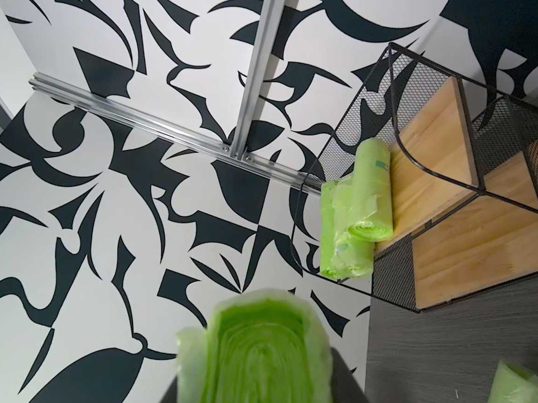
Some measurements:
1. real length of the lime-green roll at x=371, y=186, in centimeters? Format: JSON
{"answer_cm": 13.7}
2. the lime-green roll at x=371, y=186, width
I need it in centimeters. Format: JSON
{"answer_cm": 4.8}
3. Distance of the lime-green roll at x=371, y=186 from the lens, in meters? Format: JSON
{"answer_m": 0.402}
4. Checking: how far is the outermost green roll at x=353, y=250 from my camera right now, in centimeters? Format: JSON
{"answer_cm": 40.3}
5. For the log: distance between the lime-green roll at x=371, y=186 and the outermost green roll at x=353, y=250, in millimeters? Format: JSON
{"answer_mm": 80}
